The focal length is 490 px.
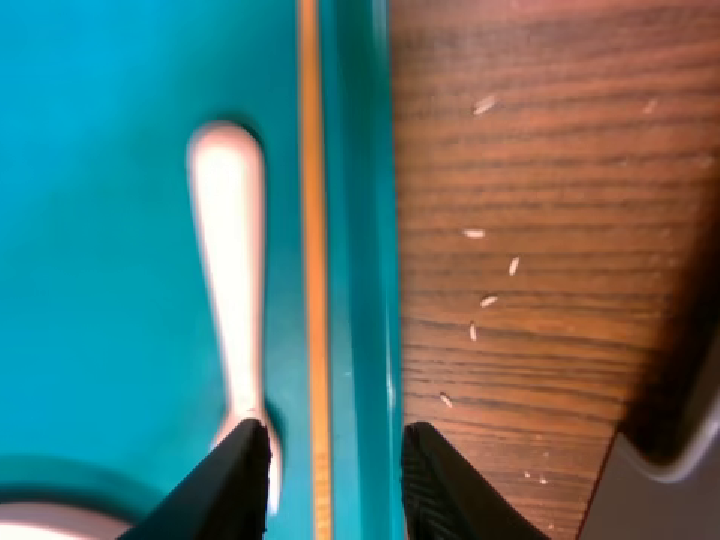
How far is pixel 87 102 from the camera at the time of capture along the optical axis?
151mm

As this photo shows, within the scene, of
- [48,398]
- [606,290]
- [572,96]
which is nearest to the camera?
[572,96]

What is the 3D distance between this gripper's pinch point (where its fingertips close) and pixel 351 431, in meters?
0.099

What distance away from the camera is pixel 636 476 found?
0.175 meters

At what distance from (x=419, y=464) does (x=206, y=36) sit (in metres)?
0.132

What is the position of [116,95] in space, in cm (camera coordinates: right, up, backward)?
(-7.8, 5.6, -15.0)

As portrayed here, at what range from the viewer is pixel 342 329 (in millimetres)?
174

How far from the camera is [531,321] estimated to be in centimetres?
17.4

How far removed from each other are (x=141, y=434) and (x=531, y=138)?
7.26 inches

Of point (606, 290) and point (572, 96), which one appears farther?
point (606, 290)

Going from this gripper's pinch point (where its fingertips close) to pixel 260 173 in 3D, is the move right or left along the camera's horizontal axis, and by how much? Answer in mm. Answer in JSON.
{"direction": "left", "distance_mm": 27}

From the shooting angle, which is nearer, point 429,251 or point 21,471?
point 429,251

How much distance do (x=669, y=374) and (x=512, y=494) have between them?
0.076 meters

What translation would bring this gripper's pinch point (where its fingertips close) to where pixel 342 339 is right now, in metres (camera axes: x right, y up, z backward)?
(-0.001, 0.009, -0.081)

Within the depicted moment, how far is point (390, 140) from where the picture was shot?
0.151 metres

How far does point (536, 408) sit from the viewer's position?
0.611 ft

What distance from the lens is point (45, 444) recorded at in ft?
0.657

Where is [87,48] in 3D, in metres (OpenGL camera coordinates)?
(-0.085, 0.069, -0.145)

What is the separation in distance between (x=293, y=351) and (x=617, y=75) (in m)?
0.137

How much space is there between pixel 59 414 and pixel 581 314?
207 mm

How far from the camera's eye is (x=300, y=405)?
0.187 meters

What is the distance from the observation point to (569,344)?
0.578 feet

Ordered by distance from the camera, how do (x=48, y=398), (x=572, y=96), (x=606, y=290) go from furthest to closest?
1. (x=48, y=398)
2. (x=606, y=290)
3. (x=572, y=96)

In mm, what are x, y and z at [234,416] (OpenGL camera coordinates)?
(-49, -57, -188)

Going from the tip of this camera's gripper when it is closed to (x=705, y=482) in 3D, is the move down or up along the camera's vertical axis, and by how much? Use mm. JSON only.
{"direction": "down", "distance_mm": 28}

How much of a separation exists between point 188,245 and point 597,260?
138 mm

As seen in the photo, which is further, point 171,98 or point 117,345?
point 117,345
